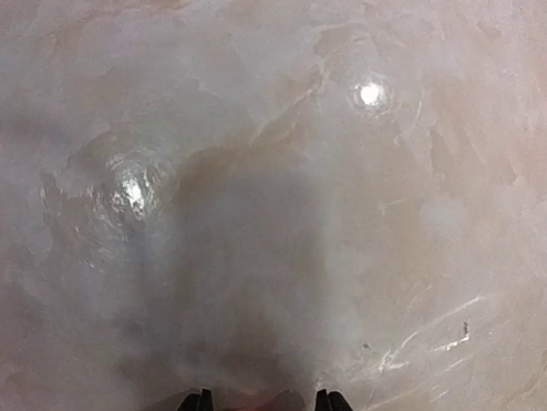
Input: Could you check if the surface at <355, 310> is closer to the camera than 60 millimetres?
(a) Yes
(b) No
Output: b
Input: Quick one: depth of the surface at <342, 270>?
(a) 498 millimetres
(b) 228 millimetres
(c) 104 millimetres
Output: c
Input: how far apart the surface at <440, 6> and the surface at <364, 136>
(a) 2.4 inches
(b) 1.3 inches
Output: a
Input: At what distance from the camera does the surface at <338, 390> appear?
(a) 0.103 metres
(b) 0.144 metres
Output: a
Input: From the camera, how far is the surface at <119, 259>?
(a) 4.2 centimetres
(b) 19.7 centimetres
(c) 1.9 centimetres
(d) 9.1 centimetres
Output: d
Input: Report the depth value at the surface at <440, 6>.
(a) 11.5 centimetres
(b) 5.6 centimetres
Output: a
